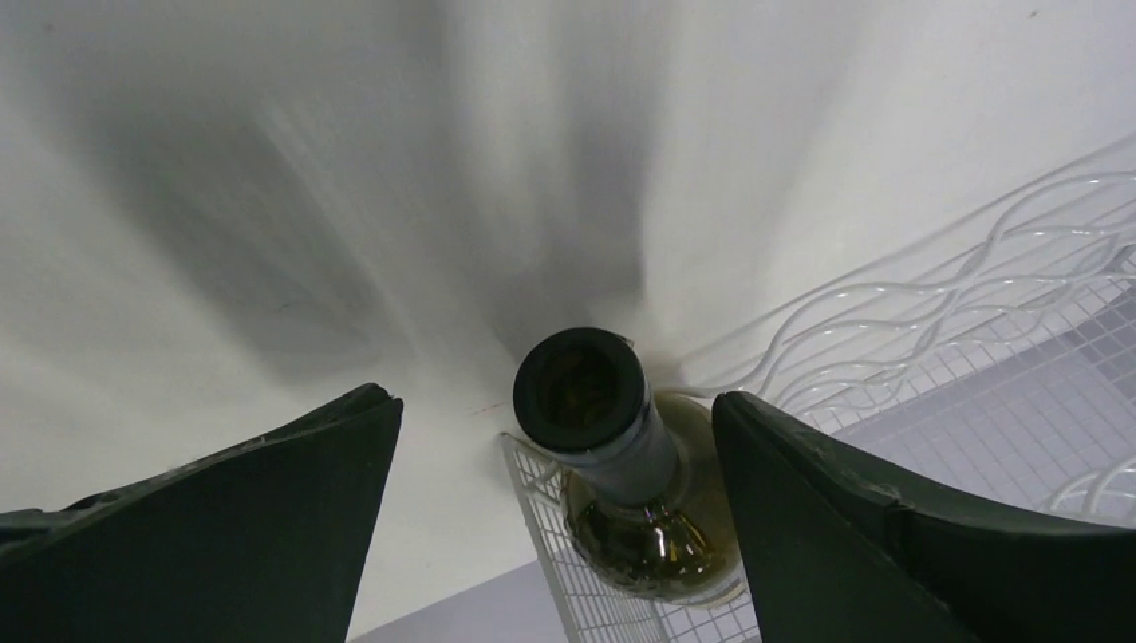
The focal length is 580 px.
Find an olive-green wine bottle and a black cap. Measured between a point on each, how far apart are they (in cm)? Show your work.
Olive-green wine bottle: pixel (628, 438), depth ≈ 12.2 cm
Black cap: pixel (582, 382), depth ≈ 13.0 cm
Difference across the image ≈ 1.5 cm
Depth difference = 13.0 − 12.2 = 0.8 cm
Total distance = √(difference across the image² + depth difference²) = √(1.5² + 0.8²) = 1.7 cm
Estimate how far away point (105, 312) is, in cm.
11.4
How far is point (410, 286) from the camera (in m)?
0.142
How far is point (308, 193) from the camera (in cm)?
10.9
